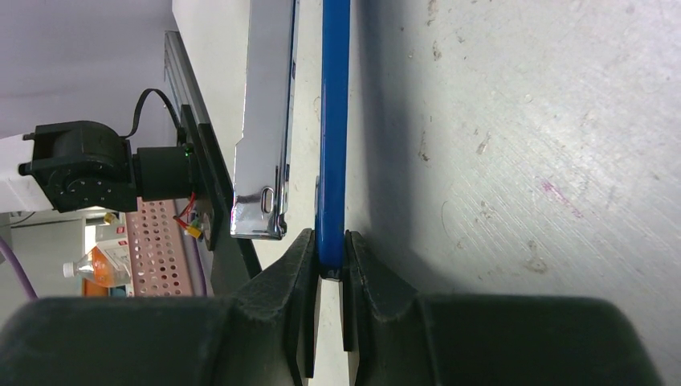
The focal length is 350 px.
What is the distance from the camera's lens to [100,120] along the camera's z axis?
2.048 ft

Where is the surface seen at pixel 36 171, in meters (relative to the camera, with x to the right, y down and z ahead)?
(-0.273, -0.019, 0.311)

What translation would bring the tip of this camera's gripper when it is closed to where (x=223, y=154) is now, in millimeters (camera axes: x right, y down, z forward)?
(-107, -54, 186)

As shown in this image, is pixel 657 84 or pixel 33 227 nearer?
pixel 657 84

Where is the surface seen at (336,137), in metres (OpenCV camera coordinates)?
(0.000, -0.017, 0.108)

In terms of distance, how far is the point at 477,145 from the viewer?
9.6 cm

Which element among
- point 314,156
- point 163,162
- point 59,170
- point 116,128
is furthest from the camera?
point 116,128

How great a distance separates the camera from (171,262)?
574 millimetres

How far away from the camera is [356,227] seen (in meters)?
0.15

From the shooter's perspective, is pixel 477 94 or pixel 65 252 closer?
pixel 477 94

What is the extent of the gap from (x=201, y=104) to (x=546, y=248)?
0.42 meters

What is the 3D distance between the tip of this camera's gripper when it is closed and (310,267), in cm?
4.6

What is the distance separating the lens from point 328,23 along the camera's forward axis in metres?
0.11

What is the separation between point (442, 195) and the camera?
10.9 centimetres

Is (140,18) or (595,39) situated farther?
(140,18)

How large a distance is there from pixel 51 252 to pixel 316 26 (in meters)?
3.13

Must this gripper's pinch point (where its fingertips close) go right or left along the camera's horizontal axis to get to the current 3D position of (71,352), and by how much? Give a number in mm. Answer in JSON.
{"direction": "left", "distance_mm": 20}

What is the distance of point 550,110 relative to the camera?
7.9 cm

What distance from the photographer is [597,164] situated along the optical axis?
7.2cm

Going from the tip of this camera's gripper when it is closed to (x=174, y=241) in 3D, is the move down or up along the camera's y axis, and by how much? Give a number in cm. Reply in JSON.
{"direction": "down", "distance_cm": 6.6}

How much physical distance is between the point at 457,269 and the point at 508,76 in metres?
0.06

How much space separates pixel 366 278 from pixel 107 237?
665 millimetres

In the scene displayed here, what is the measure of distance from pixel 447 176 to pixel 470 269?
28 millimetres

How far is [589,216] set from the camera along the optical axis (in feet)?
0.24

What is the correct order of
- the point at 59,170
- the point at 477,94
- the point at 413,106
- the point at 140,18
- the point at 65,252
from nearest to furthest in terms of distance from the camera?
the point at 477,94 → the point at 413,106 → the point at 59,170 → the point at 140,18 → the point at 65,252

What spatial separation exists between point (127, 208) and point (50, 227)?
293.8 centimetres

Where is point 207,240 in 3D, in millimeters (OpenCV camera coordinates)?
(-144, 52, 384)
